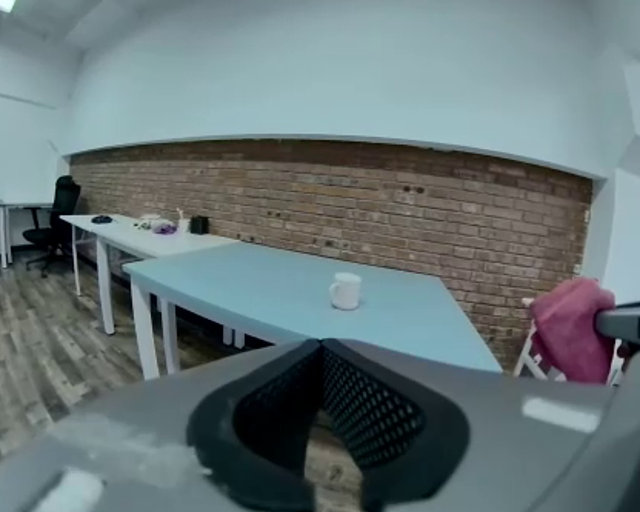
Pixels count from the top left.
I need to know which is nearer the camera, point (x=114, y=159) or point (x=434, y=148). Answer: Point (x=434, y=148) sits closer.
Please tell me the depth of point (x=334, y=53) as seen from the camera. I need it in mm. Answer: Estimated at 937 mm.
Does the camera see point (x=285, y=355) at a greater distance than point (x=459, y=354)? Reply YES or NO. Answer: NO
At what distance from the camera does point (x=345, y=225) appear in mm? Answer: Its depth is about 1236 mm.
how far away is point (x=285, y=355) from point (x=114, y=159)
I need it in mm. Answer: My estimate is 2822 mm.
